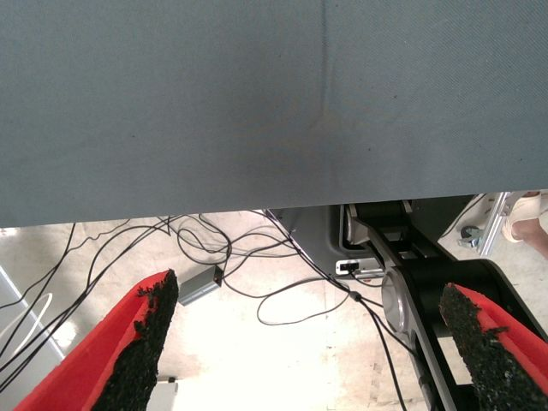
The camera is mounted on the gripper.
Give me the range from the camera to point x=495, y=373. [centimetres] Reply in plain English. From where the picture was taken, point x=495, y=373 is about 7.3 centimetres away.
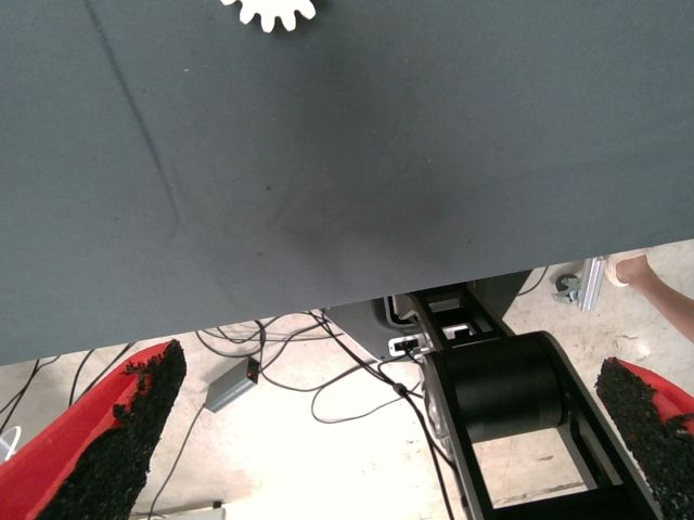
Give me the range from the camera to point x=128, y=59. [centimetres] Reply in plain English. From where the picture was taken, point x=128, y=59 is about 16.7 centimetres away.
